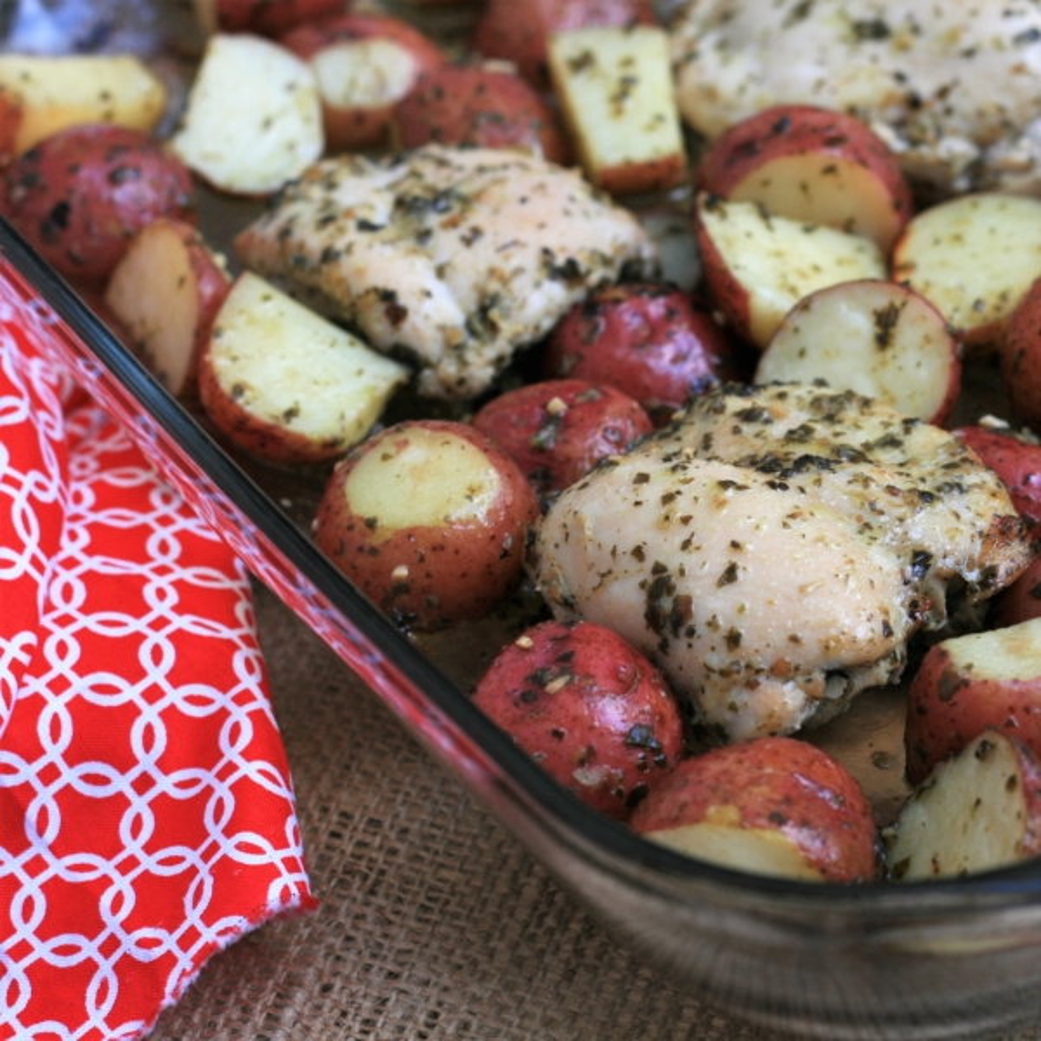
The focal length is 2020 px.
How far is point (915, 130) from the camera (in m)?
0.54
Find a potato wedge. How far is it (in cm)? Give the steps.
Position in the image: (290, 377)
Opposite edges: (214, 333), (372, 424)
Size in the image = sqrt((372 - 214)^2 + (424 - 333)^2) = 182 px
True size: about 4.2 cm
Depth = focal length * true size / size in the image = 2020 * 4.2 / 182 = 46.6 cm
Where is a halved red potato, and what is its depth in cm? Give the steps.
Position in the image: (766, 812)
Opposite edges: (648, 797), (875, 830)
Size in the image = sqrt((875 - 648)^2 + (830 - 797)^2) = 229 px
True size: about 4.1 cm
Depth = focal length * true size / size in the image = 2020 * 4.1 / 229 = 36.2 cm
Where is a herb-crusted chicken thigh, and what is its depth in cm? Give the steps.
Position in the image: (778, 550)
Opposite edges: (535, 578), (1021, 523)
Size in the image = sqrt((1021 - 535)^2 + (578 - 523)^2) = 489 px
True size: about 9.7 cm
Depth = focal length * true size / size in the image = 2020 * 9.7 / 489 = 40.1 cm
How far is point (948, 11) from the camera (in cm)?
53.5
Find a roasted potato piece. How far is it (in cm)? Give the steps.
Position in the image: (427, 521)
Opposite edges: (323, 497), (523, 545)
Size in the image = sqrt((523 - 323)^2 + (545 - 497)^2) = 206 px
True size: about 4.3 cm
Depth = focal length * true size / size in the image = 2020 * 4.3 / 206 = 42.2 cm
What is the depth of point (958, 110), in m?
0.53
